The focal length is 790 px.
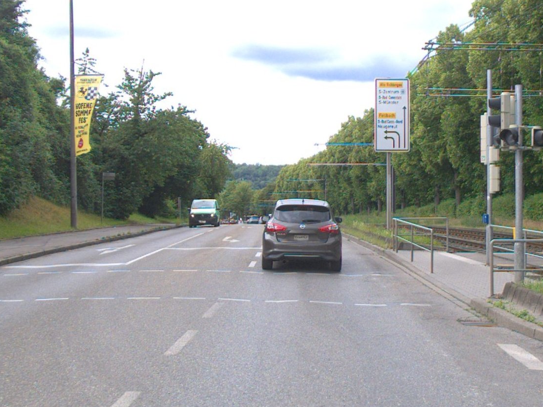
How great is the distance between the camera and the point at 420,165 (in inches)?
2691

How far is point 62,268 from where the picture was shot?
708 inches

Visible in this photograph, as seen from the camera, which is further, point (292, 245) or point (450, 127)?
point (450, 127)

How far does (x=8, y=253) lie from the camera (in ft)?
70.4

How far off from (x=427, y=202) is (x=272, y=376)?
7295 cm

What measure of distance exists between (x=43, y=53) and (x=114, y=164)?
11182 mm

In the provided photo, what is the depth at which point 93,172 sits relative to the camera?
45732 millimetres

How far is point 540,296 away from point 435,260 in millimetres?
8486

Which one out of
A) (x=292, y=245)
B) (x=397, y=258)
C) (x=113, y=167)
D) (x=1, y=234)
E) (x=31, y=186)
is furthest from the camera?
(x=113, y=167)

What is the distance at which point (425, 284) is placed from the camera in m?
15.1

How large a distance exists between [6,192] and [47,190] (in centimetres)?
953

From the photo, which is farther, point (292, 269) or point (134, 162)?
point (134, 162)

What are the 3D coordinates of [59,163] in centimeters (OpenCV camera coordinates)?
(-1153, -210, 4432)

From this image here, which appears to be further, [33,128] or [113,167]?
[113,167]

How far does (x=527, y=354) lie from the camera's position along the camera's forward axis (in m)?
8.26

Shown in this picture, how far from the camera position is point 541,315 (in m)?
10.3

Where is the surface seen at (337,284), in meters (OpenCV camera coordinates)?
(1.26, 1.46, 14.94)

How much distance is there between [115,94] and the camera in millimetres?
53036

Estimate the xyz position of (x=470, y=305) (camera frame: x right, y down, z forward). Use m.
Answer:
(3.11, 1.52, 12.24)

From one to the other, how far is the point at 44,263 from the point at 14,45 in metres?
23.5

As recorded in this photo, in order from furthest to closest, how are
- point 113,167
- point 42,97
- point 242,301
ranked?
point 113,167 → point 42,97 → point 242,301

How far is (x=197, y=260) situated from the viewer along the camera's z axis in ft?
63.4

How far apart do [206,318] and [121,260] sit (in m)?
10.2
